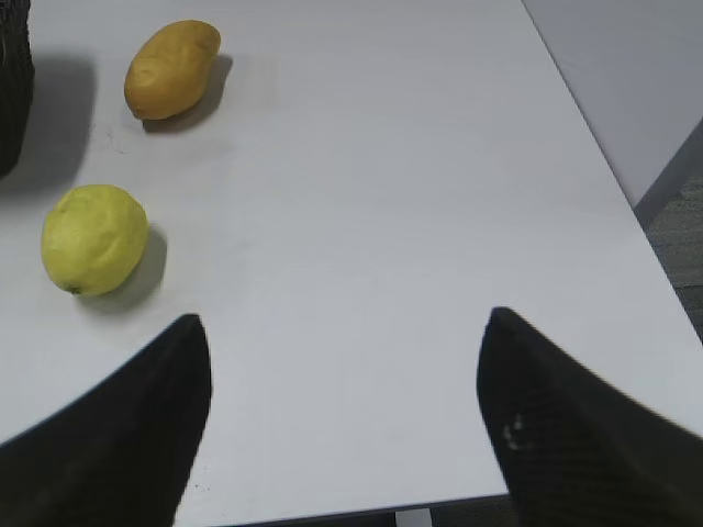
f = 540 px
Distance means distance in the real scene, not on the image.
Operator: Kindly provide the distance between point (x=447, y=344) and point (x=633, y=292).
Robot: My estimate is 13.7cm.
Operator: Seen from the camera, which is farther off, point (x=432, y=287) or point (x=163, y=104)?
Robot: Point (x=163, y=104), by depth.
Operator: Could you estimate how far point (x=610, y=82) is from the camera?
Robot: Roughly 44.3cm.
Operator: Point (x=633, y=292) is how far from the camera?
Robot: 37.4cm.
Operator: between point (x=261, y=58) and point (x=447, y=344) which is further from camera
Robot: Point (x=261, y=58) is deeper.
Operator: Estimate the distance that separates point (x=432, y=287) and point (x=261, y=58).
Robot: That's roughly 28.8cm.
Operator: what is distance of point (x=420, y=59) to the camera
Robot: Roughly 51.7cm.
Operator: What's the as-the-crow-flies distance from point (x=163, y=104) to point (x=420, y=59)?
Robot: Close to 24.1cm.
